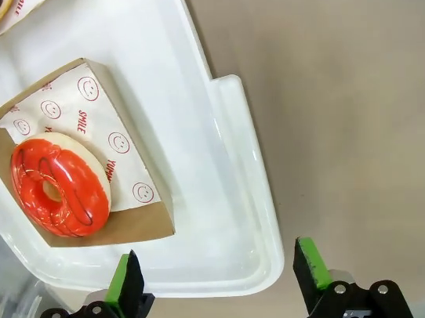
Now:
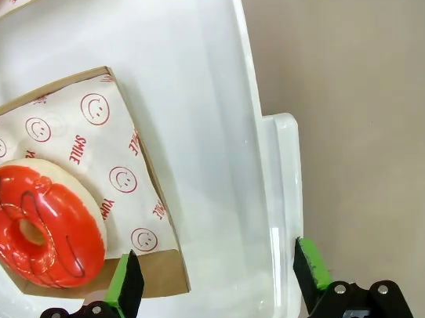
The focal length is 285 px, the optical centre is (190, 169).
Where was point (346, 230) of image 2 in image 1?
[325, 183]
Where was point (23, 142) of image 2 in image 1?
[41, 120]
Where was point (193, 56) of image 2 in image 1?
[156, 37]
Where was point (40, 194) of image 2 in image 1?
[52, 159]
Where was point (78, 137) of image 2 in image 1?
[80, 112]
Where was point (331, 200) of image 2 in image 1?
[304, 153]
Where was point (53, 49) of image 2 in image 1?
[53, 46]
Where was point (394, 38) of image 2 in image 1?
out of view
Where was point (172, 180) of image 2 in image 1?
[156, 140]
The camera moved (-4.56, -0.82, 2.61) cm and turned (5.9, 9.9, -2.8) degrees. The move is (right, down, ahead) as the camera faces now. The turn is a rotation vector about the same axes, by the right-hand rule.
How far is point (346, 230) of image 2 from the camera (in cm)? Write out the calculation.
In image 1: (325, 183)
Lens distortion: too large to triangulate
Depth by eye ≈ 17.4 cm
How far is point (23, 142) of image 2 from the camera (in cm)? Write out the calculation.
In image 1: (41, 120)
Lens distortion: too large to triangulate
Depth by eye ≈ 16.0 cm
